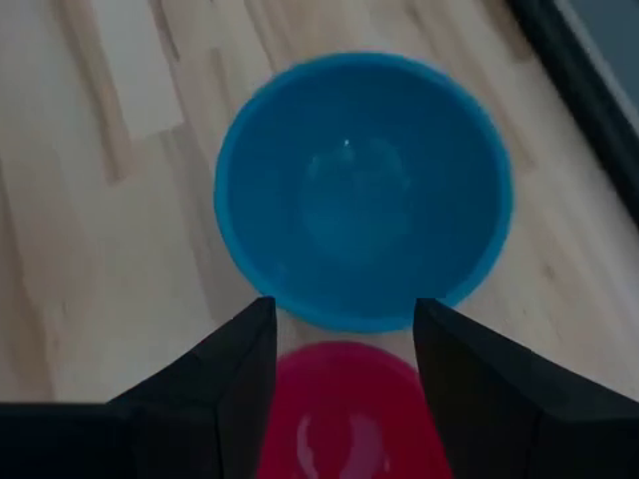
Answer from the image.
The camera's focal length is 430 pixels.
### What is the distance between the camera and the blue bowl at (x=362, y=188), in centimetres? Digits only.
27.8

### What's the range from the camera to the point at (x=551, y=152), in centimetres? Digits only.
29.8

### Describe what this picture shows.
A blue bowl and a pinkish-red bowl sit on a light wooden surface, with the dark fingers of a gripper at the bottom of the view.

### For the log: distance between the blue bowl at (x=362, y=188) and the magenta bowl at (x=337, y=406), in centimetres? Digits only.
13.3

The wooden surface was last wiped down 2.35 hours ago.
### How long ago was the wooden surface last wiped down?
It was last wiped down 2.35 hours ago.

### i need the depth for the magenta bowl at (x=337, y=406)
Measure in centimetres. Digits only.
25.0

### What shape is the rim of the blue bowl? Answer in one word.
Round

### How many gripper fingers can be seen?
There are two gripper fingers.

